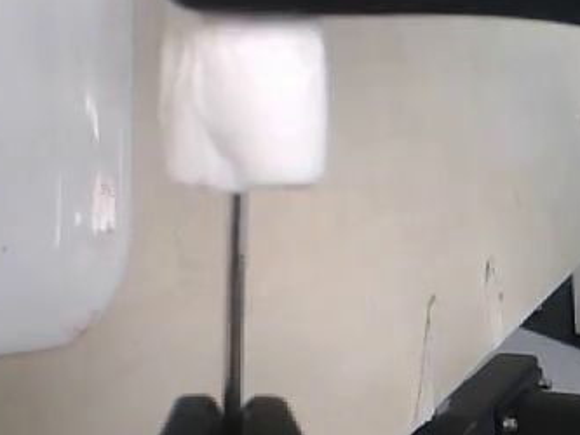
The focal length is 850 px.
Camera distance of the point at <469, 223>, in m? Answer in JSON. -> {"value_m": 0.521}
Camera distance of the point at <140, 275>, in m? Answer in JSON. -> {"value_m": 0.251}
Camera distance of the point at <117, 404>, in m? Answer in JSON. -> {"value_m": 0.240}
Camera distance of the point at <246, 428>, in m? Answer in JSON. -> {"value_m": 0.103}
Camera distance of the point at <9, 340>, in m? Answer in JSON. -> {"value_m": 0.199}
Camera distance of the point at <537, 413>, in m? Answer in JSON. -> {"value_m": 0.482}
